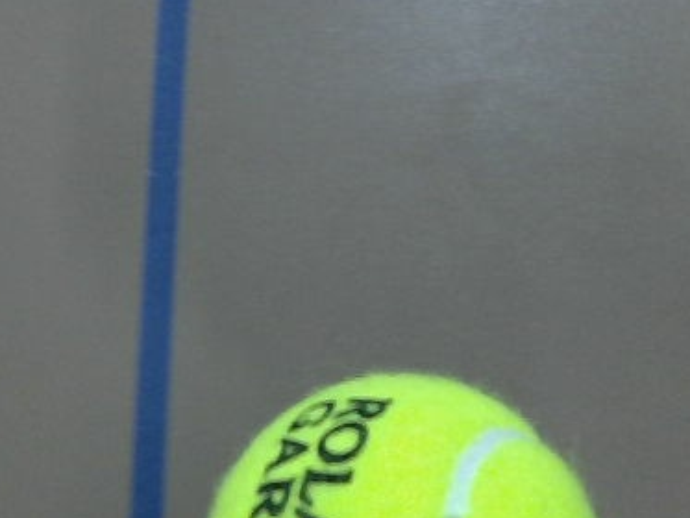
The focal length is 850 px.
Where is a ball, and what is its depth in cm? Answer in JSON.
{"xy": [396, 485], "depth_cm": 12.5}
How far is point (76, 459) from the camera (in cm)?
32.7
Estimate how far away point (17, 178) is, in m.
0.350
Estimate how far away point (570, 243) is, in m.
0.315
